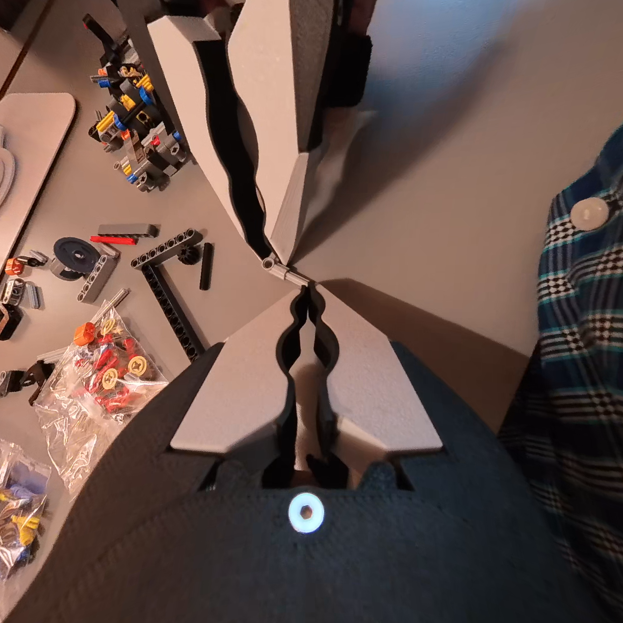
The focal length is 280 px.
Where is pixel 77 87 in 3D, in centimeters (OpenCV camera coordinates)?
(-23.6, -22.5, 28.7)

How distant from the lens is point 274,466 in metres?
0.14

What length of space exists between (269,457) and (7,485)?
0.24 metres

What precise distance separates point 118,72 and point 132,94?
71mm

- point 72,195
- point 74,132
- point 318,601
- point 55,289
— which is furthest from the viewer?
point 74,132

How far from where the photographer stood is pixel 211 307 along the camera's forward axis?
173 mm

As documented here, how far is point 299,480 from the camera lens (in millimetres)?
134

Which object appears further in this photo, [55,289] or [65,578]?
[55,289]

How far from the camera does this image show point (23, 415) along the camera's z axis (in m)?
0.21

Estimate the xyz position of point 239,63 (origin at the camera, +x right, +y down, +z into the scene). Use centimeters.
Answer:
(-2.4, -8.3, 9.7)

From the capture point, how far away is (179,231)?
7.73 inches

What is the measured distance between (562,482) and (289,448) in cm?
10.6

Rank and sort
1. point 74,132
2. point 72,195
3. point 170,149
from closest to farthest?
point 170,149 → point 72,195 → point 74,132

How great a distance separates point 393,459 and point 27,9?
65.8 centimetres

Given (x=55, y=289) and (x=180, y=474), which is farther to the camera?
(x=55, y=289)

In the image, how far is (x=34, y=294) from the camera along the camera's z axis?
0.759 feet

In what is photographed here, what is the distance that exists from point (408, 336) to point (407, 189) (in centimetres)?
7.7

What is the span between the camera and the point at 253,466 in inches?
2.71

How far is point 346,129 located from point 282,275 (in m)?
0.10

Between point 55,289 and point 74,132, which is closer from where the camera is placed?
point 55,289

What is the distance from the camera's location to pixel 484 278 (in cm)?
12.7

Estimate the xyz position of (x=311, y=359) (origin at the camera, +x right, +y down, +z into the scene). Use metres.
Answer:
(0.000, 0.026, 0.146)

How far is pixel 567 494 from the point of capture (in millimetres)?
95
